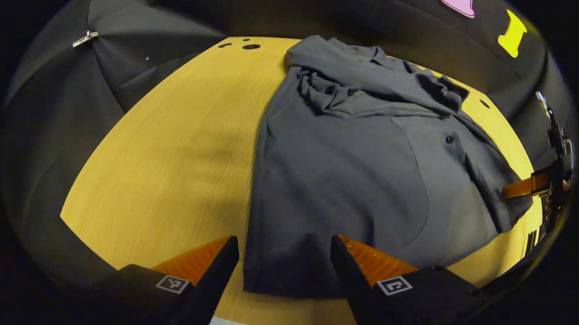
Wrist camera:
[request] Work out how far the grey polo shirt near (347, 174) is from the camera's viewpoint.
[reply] It's about 20.3 centimetres away.
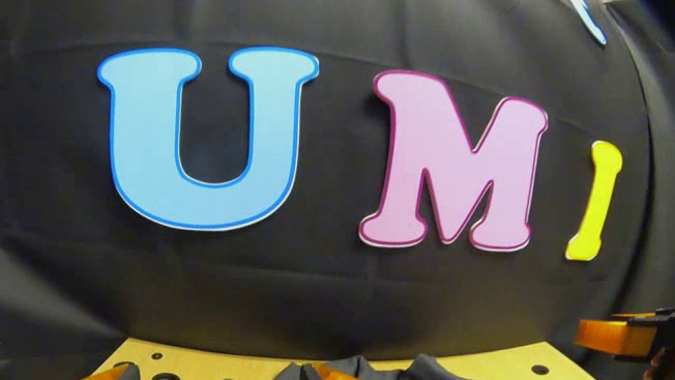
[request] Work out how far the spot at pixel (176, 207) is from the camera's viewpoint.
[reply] It's about 44.6 centimetres away.
